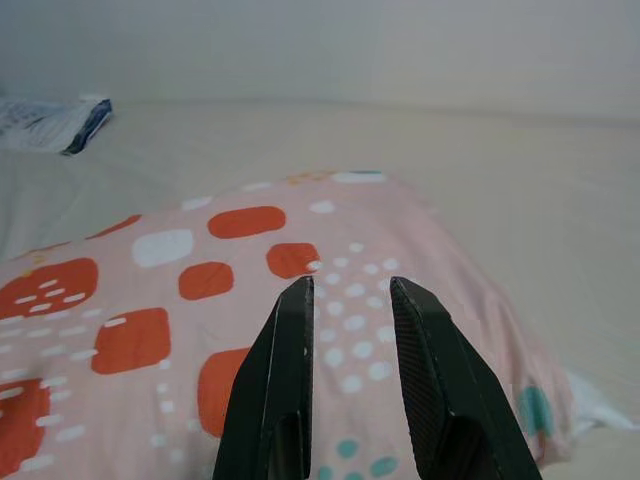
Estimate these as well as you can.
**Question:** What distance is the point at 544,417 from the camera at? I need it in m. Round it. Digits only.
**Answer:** 0.28

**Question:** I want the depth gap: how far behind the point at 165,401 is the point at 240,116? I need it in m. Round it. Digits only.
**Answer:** 0.58

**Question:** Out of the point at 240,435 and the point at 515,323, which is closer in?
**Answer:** point at 240,435

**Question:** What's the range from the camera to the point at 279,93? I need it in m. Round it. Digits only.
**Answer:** 0.86

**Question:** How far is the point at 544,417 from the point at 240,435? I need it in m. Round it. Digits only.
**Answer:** 0.29

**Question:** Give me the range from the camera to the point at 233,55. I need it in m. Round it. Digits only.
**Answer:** 0.83

